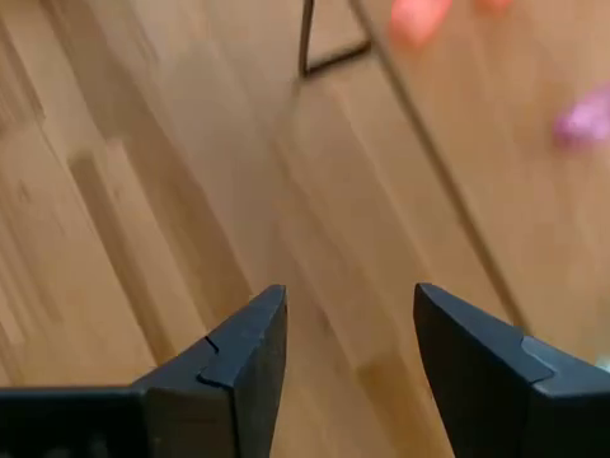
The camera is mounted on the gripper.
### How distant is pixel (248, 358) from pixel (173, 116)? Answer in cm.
Roughly 31.5 cm

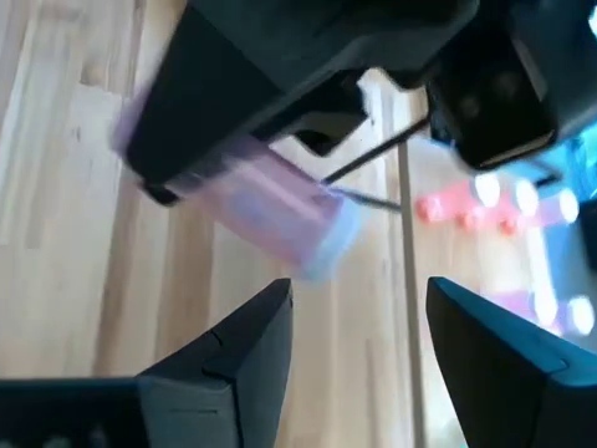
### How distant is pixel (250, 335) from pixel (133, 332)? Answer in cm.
Roughly 30.5 cm

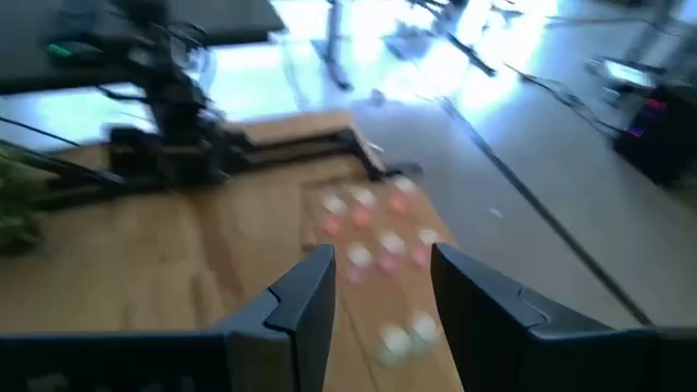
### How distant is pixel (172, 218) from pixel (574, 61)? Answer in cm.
Roughly 387.7 cm

